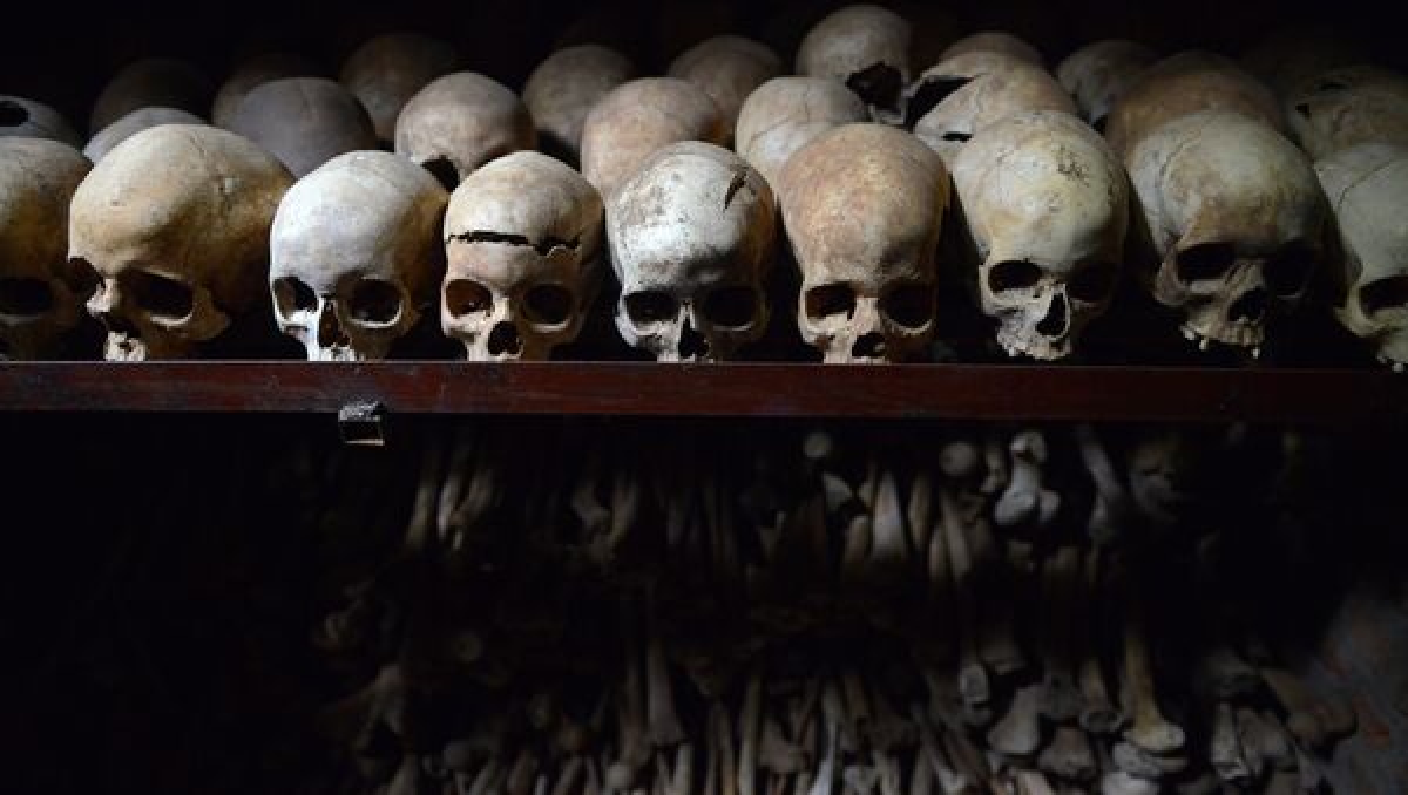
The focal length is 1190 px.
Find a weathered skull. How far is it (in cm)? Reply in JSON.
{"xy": [1043, 228], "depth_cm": 79.8}
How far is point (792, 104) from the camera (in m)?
0.973
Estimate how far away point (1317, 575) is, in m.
1.062
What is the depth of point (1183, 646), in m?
1.088
